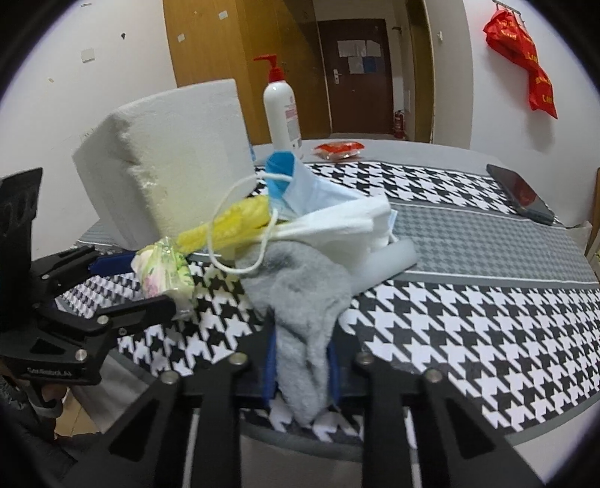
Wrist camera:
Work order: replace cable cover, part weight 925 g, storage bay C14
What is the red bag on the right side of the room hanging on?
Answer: The red bag is hanging from a rack on the white wall.
Which one is more distant from the lens: the spot at pixel x=227, y=247 or the pump bottle @ x=281, y=109?
Answer: The pump bottle @ x=281, y=109
I need to know which is nearer the camera, the red packet @ x=339, y=148 or the grey sock @ x=304, y=297.
Answer: The grey sock
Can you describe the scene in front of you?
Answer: A table with a black-and-white houndstooth covering holds a pile of soft items, including a grey fabric piece and a blue face mask, beside a large white foam block. A white bottle with a red pump and a dark phone-like object are also on the table. Black gripper parts are in the foreground, and a brown door with papers on it is in the background.
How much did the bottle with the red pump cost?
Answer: I can't tell what the bottle cost from a photo.
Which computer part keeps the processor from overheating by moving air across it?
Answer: The cooling fan
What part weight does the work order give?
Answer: The work order gives a part weight of 925 g.
Find the depth of the black-and-white houndstooth cloth @ x=488, y=300. (Unit: mm)
Answer: 128 mm
